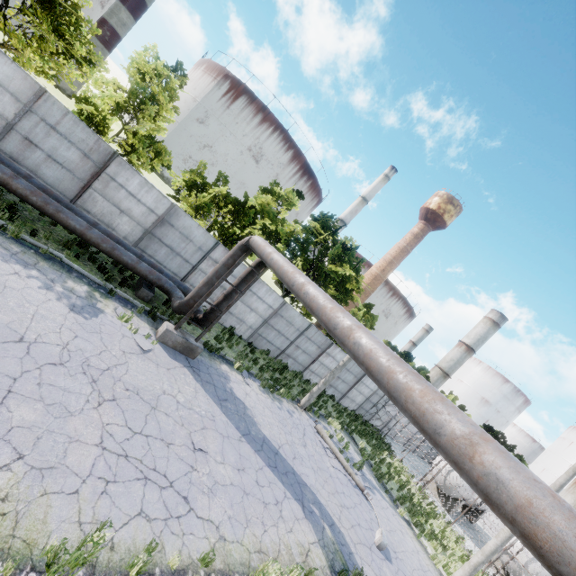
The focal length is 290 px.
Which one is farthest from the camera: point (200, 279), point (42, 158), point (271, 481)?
point (200, 279)

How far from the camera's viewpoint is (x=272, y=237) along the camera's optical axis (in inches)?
850

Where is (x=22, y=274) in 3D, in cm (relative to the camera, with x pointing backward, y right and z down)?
(-796, -733, -39)

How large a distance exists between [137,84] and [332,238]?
46.8 feet

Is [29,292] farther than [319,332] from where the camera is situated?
No

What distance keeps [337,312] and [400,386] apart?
6.47ft

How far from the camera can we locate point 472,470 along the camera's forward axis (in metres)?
3.11

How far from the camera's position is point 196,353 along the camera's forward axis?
11398mm

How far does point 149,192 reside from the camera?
13.1m

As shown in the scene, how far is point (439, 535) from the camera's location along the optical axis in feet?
56.3

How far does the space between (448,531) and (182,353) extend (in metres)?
21.9

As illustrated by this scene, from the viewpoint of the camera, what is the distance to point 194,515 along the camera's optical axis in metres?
6.18

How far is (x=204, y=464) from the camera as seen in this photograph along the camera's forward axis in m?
7.54

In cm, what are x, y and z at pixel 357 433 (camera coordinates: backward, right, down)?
(-2158, 523, 1089)

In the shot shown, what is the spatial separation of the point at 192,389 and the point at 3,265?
6.28m

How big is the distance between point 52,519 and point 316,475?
9734 mm

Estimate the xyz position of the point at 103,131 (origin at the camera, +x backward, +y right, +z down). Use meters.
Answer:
(-13.30, -8.50, -7.21)

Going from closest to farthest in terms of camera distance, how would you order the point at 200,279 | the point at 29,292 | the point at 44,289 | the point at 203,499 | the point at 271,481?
the point at 203,499, the point at 29,292, the point at 44,289, the point at 271,481, the point at 200,279

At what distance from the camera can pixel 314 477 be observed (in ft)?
37.8

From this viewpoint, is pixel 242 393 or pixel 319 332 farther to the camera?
pixel 319 332

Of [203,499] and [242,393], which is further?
[242,393]

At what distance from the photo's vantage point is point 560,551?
2447 mm

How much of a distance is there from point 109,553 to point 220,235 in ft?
47.6
